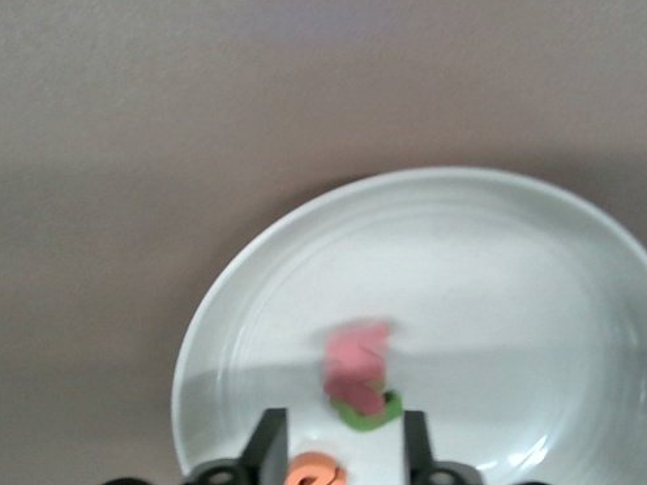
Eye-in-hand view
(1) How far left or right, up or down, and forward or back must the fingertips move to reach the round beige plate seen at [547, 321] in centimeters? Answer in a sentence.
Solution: Move the gripper 7.8 cm right, 2.9 cm up and 4.2 cm forward.
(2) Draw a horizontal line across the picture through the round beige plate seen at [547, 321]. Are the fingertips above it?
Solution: No.
